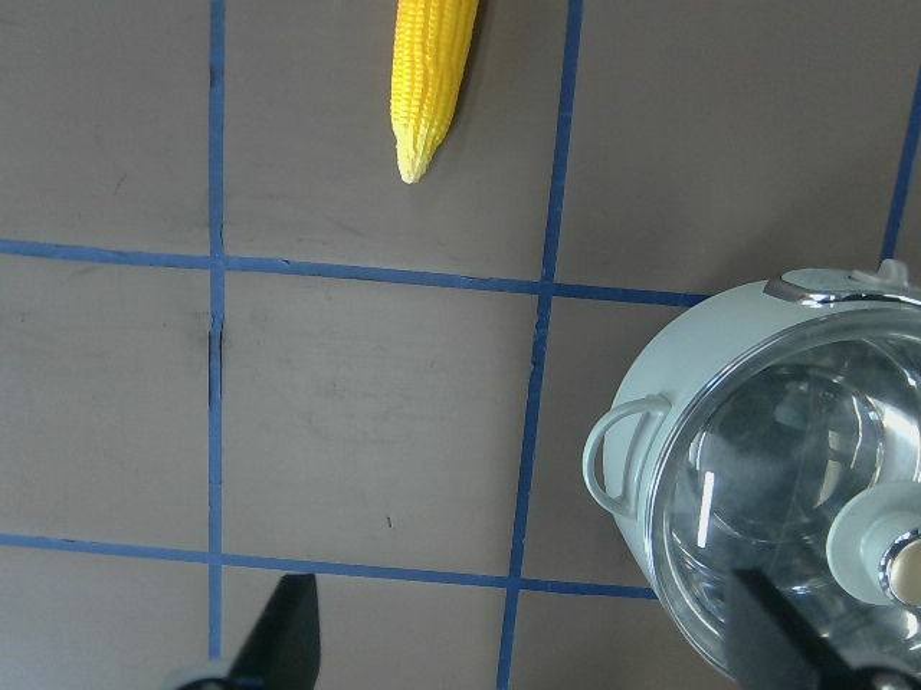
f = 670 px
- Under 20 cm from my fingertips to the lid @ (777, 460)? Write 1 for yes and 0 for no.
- 0
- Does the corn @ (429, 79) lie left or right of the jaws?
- The answer is left.
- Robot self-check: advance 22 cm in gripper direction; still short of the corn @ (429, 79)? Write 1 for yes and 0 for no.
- 1
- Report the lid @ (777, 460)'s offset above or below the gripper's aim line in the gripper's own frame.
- In the end effector's frame, the vertical correction needed to align with the lid @ (777, 460) is 0.049 m down.
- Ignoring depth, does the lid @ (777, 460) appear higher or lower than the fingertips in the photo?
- The lid @ (777, 460) is higher in the photo.
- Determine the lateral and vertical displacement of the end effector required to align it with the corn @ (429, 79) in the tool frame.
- The gripper should go 0.035 m left and 0.198 m up.
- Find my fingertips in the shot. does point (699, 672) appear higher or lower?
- In the shot, point (699, 672) appears lower than the fingertips.
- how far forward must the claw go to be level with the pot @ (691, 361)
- That'd be 0.232 m.
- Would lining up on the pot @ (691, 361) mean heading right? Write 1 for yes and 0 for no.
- 1
